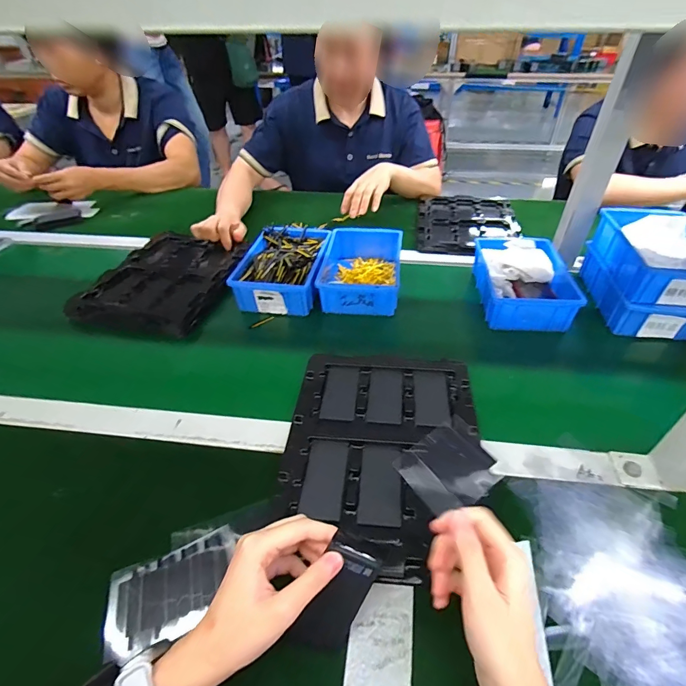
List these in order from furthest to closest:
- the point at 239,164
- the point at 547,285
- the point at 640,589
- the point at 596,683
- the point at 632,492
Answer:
the point at 239,164 → the point at 547,285 → the point at 632,492 → the point at 640,589 → the point at 596,683

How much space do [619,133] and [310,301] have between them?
1.814 ft

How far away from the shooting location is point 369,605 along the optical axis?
1.107 feet

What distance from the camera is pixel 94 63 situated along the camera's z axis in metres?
0.97

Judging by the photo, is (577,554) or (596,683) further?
(577,554)

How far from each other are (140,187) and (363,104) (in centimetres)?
63.1

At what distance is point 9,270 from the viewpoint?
2.923 feet

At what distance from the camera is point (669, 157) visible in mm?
980

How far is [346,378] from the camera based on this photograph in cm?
51.8

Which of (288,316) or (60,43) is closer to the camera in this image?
(288,316)

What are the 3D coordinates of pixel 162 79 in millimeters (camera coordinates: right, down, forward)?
(-828, -1219, 1787)

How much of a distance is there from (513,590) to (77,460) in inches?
19.07

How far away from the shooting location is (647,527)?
0.36 metres

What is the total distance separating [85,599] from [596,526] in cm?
50.6

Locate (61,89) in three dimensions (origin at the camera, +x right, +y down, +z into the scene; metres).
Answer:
(-0.790, -0.718, 1.110)

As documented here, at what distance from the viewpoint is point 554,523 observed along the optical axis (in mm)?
374

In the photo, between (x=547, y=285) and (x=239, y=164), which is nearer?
(x=547, y=285)

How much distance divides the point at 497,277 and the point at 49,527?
0.68 m

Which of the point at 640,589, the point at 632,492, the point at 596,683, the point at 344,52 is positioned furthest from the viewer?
the point at 344,52

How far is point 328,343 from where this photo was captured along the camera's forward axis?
68.0 cm

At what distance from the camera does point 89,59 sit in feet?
3.14

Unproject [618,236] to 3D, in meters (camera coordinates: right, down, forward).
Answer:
(0.441, -0.170, 0.581)

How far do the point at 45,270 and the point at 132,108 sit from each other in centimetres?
53.6
